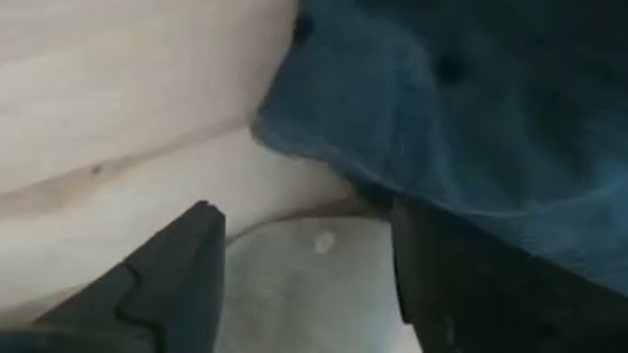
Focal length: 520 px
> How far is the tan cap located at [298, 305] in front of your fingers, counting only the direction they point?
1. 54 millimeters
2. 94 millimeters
2
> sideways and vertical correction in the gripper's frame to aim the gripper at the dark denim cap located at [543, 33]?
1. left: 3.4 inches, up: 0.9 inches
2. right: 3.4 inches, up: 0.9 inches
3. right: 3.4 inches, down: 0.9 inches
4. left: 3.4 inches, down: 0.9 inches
2
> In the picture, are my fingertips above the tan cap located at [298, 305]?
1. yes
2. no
1
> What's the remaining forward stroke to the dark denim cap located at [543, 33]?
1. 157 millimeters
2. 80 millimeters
2
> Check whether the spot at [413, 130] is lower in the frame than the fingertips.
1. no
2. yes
1
